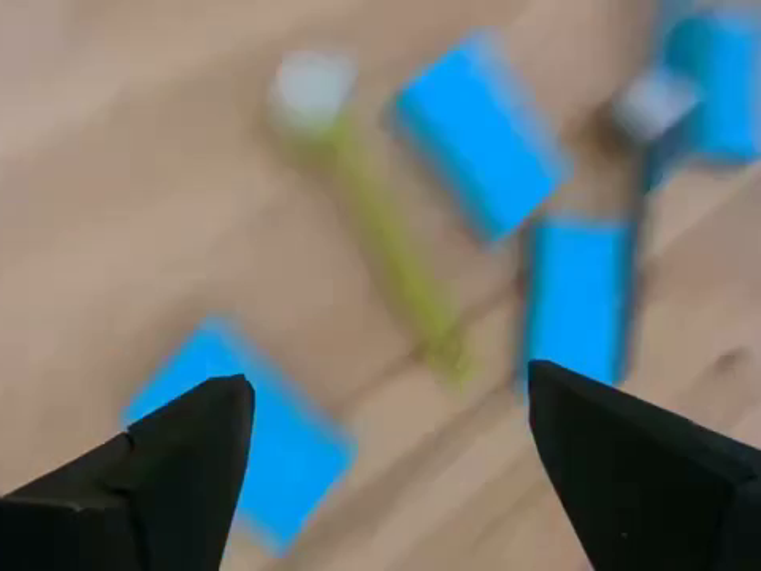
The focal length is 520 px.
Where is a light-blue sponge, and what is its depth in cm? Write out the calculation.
Position in the image: (476, 132)
Edges: (433, 65), (536, 206)
Size in the image = sqrt((536 - 433)**2 + (206 - 65)**2) = 175 px
Actual size ~ 10.3 cm
Distance = focal length * actual size / size in the image = 520 * 10.3 / 175 = 30.6 cm
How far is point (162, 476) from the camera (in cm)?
6.5
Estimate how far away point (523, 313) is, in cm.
32.3
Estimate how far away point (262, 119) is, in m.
0.275
